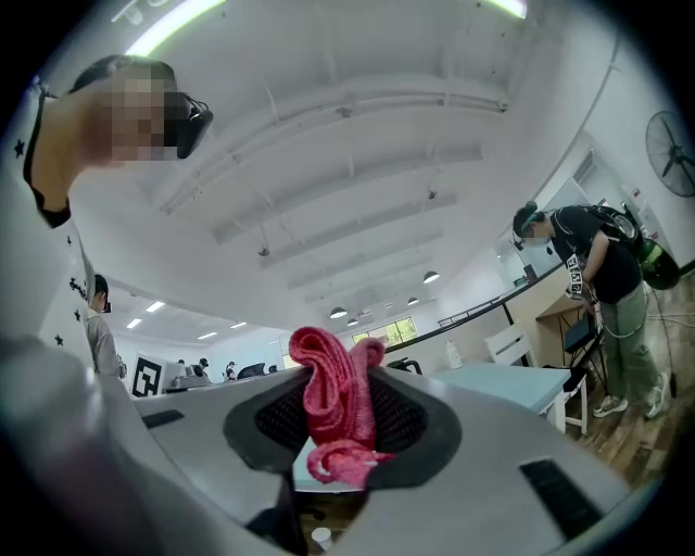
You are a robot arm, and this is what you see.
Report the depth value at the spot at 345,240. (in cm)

419.1 cm

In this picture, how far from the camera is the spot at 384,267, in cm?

583.1 cm

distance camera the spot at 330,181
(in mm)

2529 mm

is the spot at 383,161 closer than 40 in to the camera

No

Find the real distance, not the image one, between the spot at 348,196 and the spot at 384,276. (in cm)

386.5 cm

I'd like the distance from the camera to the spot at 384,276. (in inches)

245.3 in

